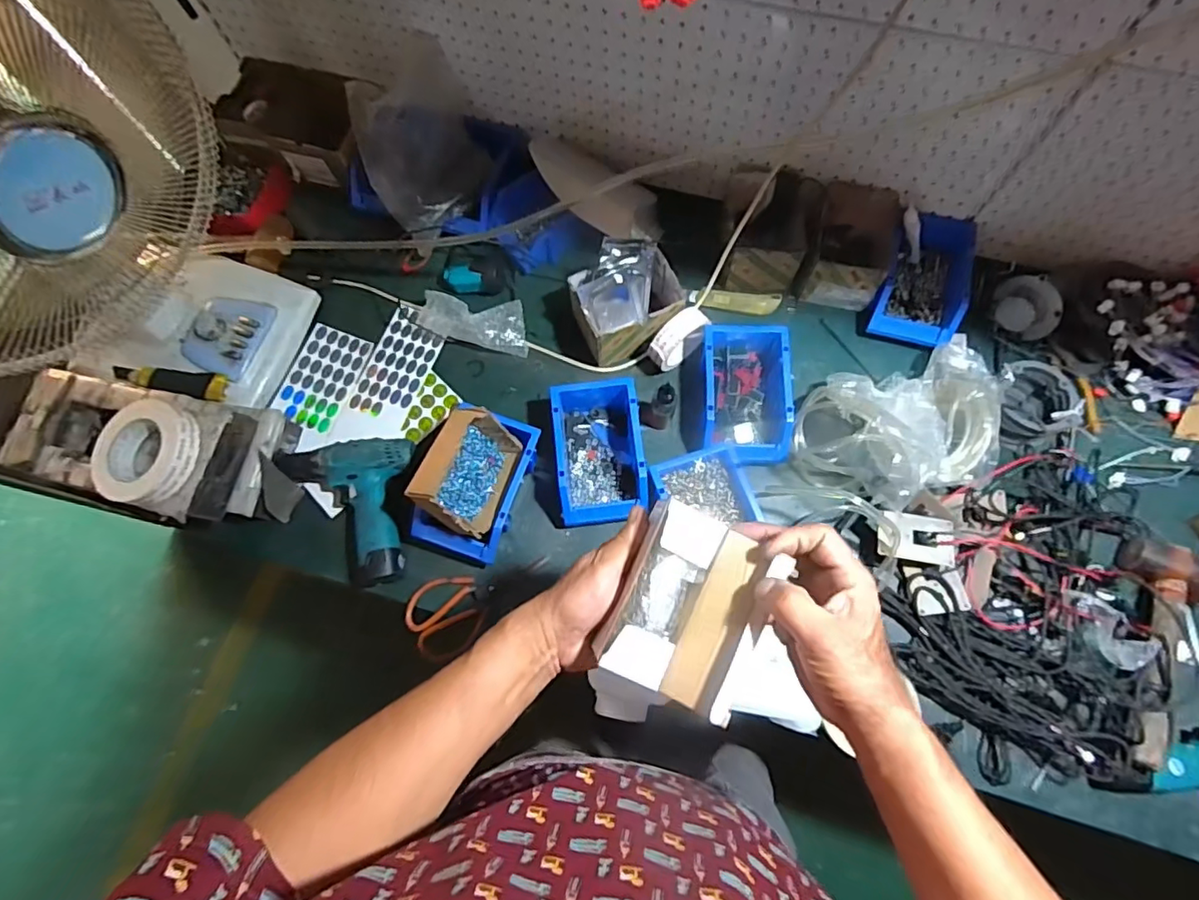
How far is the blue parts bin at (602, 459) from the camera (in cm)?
77.1
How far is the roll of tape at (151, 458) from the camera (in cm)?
70.3
